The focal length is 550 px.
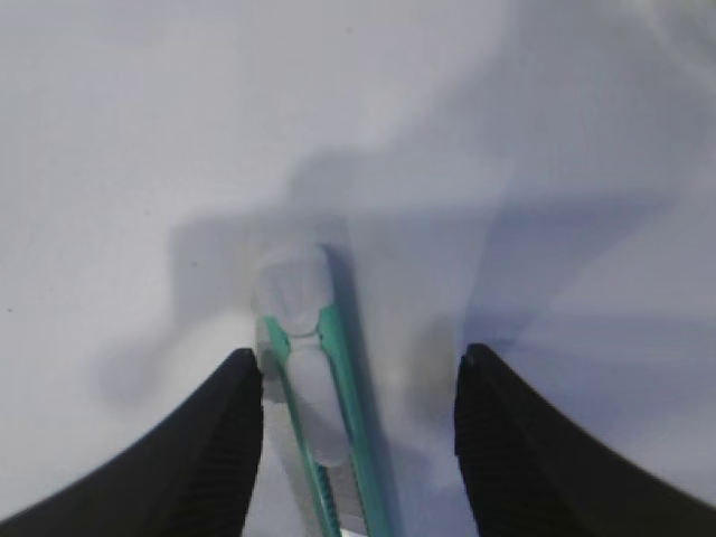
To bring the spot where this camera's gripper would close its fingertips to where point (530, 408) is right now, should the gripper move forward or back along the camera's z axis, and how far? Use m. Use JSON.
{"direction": "back", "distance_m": 0.032}

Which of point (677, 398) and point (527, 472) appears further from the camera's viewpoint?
point (677, 398)

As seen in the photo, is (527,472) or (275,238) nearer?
(527,472)

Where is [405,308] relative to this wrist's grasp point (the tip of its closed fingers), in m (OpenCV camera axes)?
(0.011, -0.012, 0.004)

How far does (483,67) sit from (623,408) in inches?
3.31

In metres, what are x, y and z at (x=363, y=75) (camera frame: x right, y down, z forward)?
(0.001, -0.036, 0.114)

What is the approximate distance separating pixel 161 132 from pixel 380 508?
3.95 inches

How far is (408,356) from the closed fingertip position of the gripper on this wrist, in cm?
1.4

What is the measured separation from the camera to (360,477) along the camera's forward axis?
0.127 metres

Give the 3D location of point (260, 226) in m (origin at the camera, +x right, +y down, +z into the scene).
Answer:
(-0.022, -0.005, 0.123)

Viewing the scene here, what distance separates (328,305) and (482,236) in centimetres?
3.7

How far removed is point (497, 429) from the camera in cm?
9.1

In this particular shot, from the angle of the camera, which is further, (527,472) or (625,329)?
(625,329)

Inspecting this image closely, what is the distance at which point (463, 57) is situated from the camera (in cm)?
11.2

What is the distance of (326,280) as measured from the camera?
115 millimetres

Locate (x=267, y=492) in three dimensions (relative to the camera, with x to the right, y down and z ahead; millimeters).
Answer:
(-23, 62, 139)

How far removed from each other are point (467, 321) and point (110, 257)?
0.272 feet

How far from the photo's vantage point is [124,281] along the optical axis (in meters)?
0.128

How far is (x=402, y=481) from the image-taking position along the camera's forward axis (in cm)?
13.6

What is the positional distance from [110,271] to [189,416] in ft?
0.179

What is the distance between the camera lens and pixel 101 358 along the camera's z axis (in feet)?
0.435

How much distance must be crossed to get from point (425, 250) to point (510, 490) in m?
0.053

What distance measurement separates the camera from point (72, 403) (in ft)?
0.446

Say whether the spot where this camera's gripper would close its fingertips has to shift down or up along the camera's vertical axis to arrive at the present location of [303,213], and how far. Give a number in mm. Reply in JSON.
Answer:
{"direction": "up", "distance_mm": 33}

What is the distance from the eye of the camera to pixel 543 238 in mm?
120
